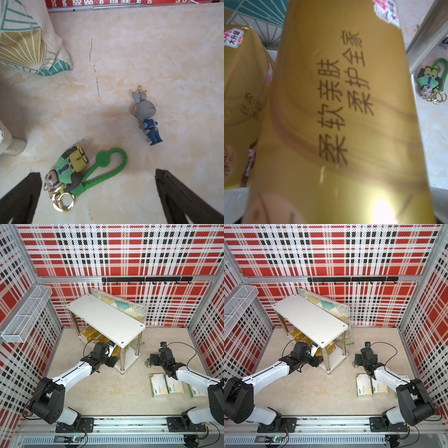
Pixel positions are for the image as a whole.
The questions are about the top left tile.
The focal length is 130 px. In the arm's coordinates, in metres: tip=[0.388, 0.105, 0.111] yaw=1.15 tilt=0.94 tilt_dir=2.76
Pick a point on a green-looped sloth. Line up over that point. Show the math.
Green-looped sloth: at (70, 170)
Spot straight below the gripper: (101, 180)
Gap right in the image ~ -0.042 m
Gap up in the image ~ 0.012 m
Image right, in the arm's axes = (cos(yaw), sin(yaw)) = (cos(1.15), sin(1.15)) = (0.408, 0.913)
Image up, in the arm's axes = (-sin(yaw), cos(yaw)) = (-0.913, 0.408)
Move = gap right * image right + gap up * image up = -0.042 * (0.408, 0.913) + 0.012 * (-0.913, 0.408) = (-0.028, -0.033) m
Goal = tip + move = (0.388, 0.105) + (-0.028, -0.033) = (0.360, 0.072) m
Length of the move = sqrt((-0.028)**2 + (-0.033)**2) = 0.043 m
Lined up already (within 0.02 m)? 0.043 >= 0.02, so no
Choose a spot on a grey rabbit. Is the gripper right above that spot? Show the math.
Grey rabbit: at (147, 116)
Spot straight below the gripper: (101, 180)
Gap right in the image ~ 0.073 m
Gap up in the image ~ 0.084 m
Image right, in the arm's axes = (cos(yaw), sin(yaw)) = (cos(1.15), sin(1.15)) = (0.408, 0.913)
Image up, in the arm's axes = (-sin(yaw), cos(yaw)) = (-0.913, 0.408)
Move = gap right * image right + gap up * image up = 0.073 * (0.408, 0.913) + 0.084 * (-0.913, 0.408) = (-0.047, 0.101) m
Goal = tip + move = (0.388, 0.105) + (-0.047, 0.101) = (0.341, 0.206) m
Length of the move = sqrt((-0.047)**2 + 0.101**2) = 0.111 m
Lined up (within 0.02 m)? 0.111 >= 0.02, so no
